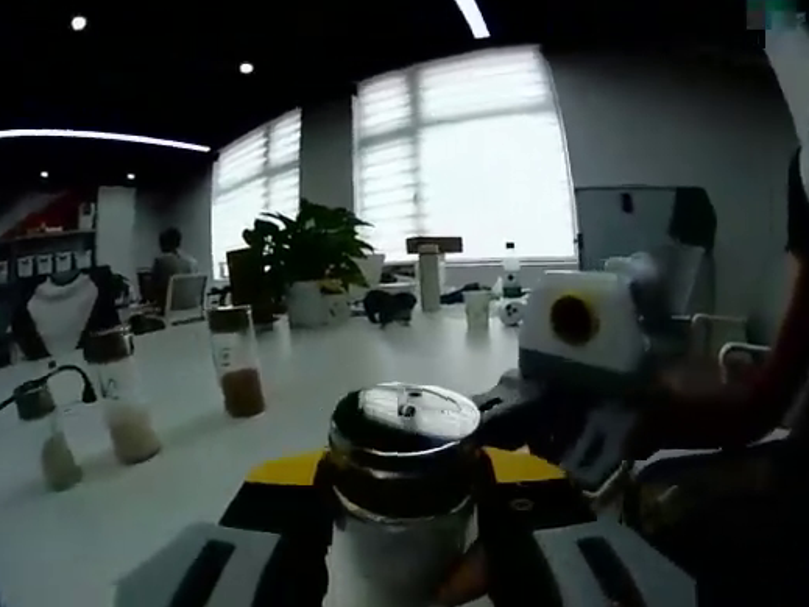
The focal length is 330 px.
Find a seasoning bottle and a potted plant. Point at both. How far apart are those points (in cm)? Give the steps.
Seasoning bottle: pixel (233, 334), depth ≈ 31.3 cm
Potted plant: pixel (309, 252), depth ≈ 86.7 cm
Difference in the image plane ≈ 20.3 cm
Depth difference = 86.7 - 31.3 = 55.4 cm
Total distance = √(difference in the image plane² + depth difference²) = √(20.3² + 55.4²) = 59.0 cm
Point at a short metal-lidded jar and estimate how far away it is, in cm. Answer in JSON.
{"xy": [402, 450], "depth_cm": 7.4}
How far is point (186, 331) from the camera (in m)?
0.91
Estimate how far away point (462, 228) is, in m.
2.31
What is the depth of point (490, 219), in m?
2.21
